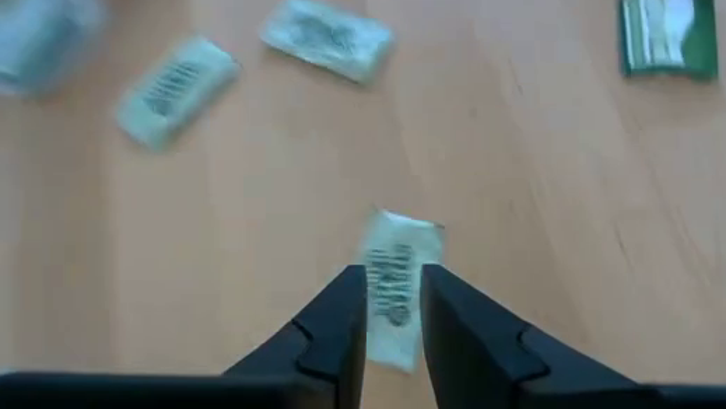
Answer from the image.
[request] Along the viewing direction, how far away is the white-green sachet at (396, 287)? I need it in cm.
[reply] 18.7
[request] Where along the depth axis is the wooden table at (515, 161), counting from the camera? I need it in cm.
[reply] 20.3
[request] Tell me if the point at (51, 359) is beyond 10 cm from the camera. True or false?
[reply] True.
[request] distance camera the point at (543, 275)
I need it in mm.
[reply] 187
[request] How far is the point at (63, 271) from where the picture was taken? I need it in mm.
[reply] 196
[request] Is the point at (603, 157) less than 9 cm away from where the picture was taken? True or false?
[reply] False.
